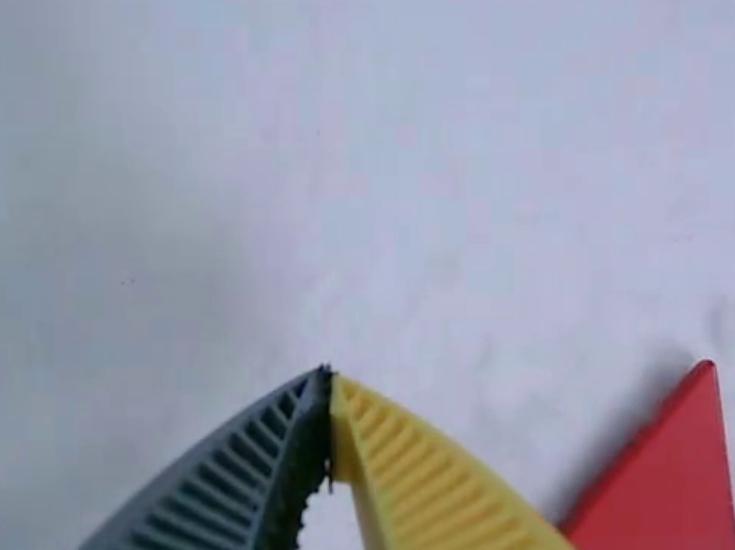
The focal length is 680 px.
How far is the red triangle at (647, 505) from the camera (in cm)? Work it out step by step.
Physical span ≈ 3.8 cm
Edge pixels: (566, 516), (733, 495)
Apparent span = √((733 − 566)² + (516 − 495)²) = 168 px
Depth = focal length × physical span / apparent span = 680 × 3.8 / 168 = 15.4 cm
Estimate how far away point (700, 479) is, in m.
0.160
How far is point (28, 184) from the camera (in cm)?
18.1
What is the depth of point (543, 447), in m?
0.170
